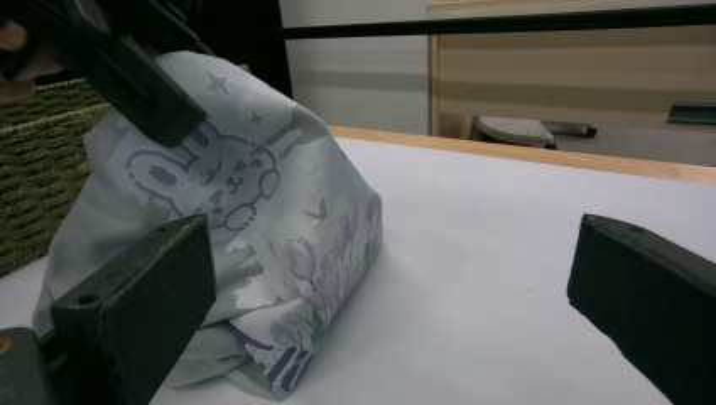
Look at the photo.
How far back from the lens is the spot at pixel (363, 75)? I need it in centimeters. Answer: ~164.7 cm
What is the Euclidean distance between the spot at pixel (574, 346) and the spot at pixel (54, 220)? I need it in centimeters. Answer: ~46.0 cm
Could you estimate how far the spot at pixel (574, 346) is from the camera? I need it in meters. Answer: ~0.218 m
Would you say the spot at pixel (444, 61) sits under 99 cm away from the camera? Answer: nope
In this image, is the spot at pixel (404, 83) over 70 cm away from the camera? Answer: yep
